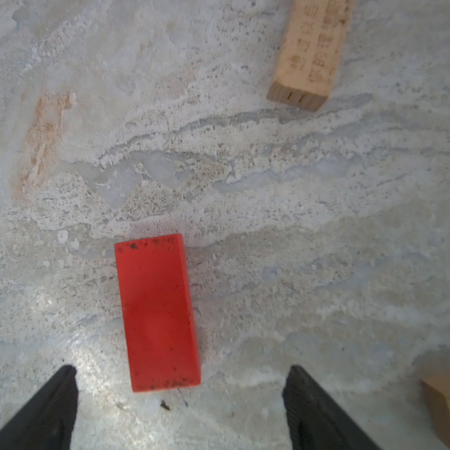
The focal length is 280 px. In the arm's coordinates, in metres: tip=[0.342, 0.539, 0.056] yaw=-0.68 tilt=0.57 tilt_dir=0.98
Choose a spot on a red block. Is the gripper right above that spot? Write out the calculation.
Red block: at (156, 310)
Where the gripper would land: (188, 356)
Error right in the picture ≈ -0.014 m
Error up in the picture ≈ 0.017 m
Picture right, in the arm's axes = (cos(yaw), sin(yaw)) = (cos(-0.68), sin(-0.68)) = (0.778, -0.629)
Picture up, in the arm's axes = (-sin(yaw), cos(yaw)) = (0.629, 0.778)
Move = error right * picture right + error up * picture up = -0.014 * (0.778, -0.629) + 0.017 * (0.629, 0.778) = (0.000, 0.022) m
Goal = tip + move = (0.342, 0.539) + (0.000, 0.022) = (0.342, 0.561) m
Distance to move = sqrt(0.000^2 + 0.022^2) = 0.022 m
Lined up (within 0.02 m)? 0.022 >= 0.02, so no
